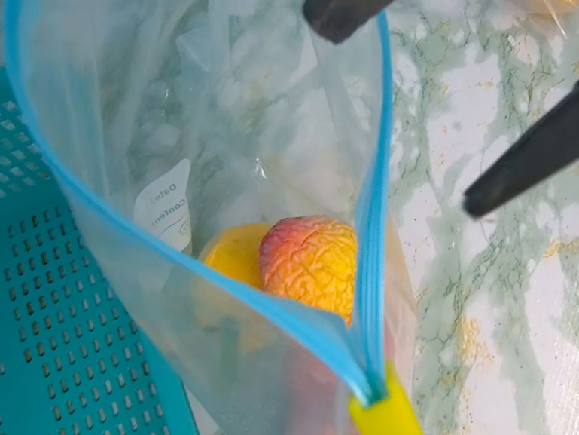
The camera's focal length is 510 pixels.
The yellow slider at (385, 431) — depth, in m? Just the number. 0.087
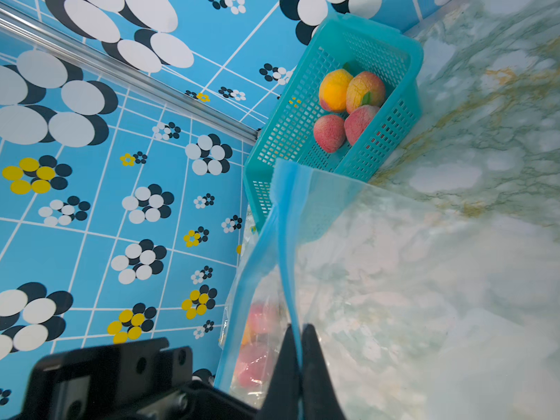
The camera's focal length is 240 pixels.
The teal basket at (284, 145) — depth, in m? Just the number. 0.559
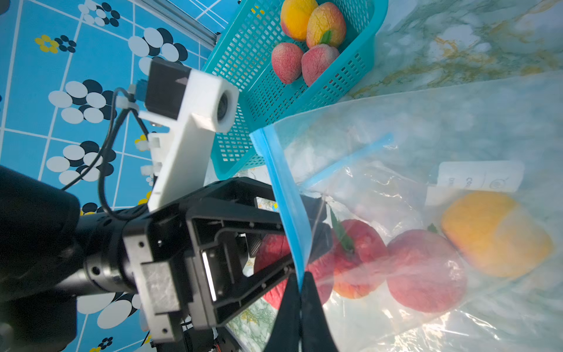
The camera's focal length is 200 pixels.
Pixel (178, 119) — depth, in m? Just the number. 0.123
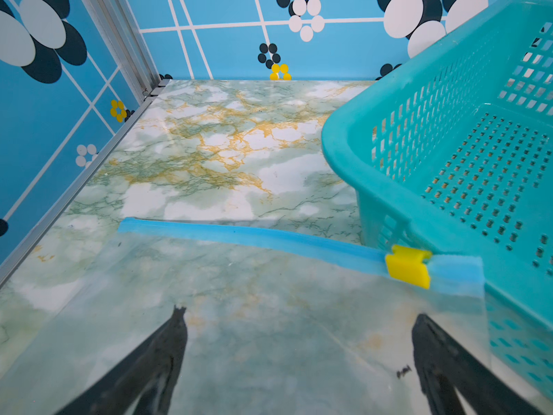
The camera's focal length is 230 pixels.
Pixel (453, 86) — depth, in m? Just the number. 0.205
